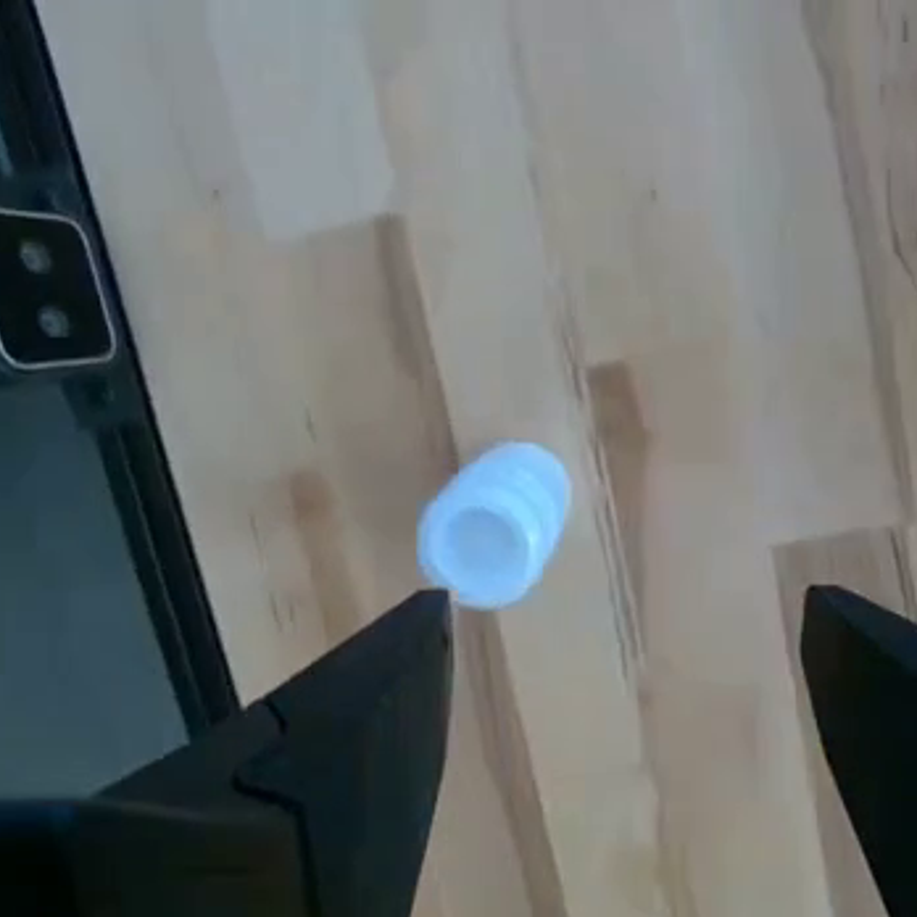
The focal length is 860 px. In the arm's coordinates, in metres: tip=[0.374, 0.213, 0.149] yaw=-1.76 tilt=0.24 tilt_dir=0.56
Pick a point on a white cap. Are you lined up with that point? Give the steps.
White cap: pixel (494, 523)
Where the gripper would land: (680, 449)
Offset right in the image ~ -0.041 m
Offset up in the image ~ -0.009 m
Image right, in the arm's axes = (cos(yaw), sin(yaw)) = (cos(-1.76), sin(-1.76)) = (-0.188, -0.982)
Image up, in the arm's axes = (-sin(yaw), cos(yaw)) = (0.982, -0.188)
Move = offset right * image right + offset up * image up = -0.041 * (-0.188, -0.982) + (-0.009) * (0.982, -0.188) = (-0.001, 0.042) m
Target = tip + move = (0.374, 0.213) + (-0.001, 0.042) = (0.373, 0.255) m
Distance to move = sqrt((-0.001)**2 + 0.042**2) = 0.042 m
Lined up (within 0.02 m)? 0.042 >= 0.02, so no
